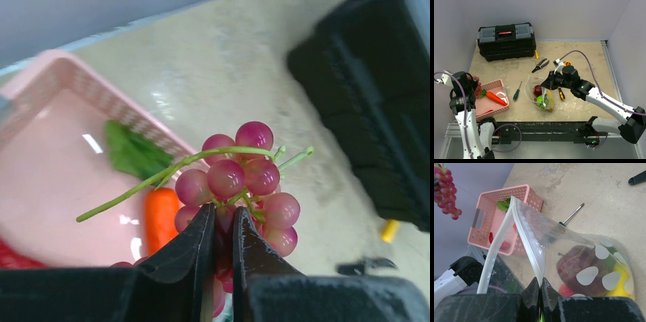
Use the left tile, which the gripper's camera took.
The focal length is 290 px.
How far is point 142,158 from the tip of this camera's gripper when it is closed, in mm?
216

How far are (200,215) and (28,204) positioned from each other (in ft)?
0.93

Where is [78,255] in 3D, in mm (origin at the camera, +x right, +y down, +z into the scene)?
(-153, 107, 340)

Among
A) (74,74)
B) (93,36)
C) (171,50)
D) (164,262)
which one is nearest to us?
(164,262)

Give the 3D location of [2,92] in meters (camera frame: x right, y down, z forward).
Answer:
(-0.173, -0.056, 0.252)

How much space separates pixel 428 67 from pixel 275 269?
0.41 meters

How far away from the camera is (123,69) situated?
37.7cm

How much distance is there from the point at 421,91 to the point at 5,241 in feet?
1.68

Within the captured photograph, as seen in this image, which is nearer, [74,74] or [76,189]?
[74,74]

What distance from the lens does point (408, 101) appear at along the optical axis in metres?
0.37

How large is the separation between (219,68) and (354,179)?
0.34 m

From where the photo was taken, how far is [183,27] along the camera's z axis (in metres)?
0.41

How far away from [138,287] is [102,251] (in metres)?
0.35

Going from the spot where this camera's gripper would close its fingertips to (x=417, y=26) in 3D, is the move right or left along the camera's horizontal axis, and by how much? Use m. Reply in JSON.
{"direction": "right", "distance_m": 0.232}

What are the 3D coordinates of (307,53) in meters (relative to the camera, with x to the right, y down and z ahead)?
(0.142, -0.164, 0.429)

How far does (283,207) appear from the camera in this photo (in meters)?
0.14

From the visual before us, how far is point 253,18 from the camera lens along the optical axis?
18.34 inches

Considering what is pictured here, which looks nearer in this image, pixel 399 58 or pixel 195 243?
pixel 195 243

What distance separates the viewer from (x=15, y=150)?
32.3 centimetres

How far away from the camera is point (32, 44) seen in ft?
1.10

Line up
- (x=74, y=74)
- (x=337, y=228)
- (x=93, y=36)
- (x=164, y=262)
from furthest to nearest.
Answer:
(x=337, y=228)
(x=93, y=36)
(x=74, y=74)
(x=164, y=262)

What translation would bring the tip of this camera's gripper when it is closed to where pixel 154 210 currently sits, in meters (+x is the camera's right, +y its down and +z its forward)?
(-0.074, 0.031, 0.187)

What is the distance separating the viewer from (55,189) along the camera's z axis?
0.34 metres

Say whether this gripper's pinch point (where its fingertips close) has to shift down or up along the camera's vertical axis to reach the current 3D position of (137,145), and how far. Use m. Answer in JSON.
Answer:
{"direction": "up", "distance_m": 0.043}

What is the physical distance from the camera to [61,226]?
0.34 meters

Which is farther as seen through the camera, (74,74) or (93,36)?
(93,36)

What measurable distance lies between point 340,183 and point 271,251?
494 millimetres
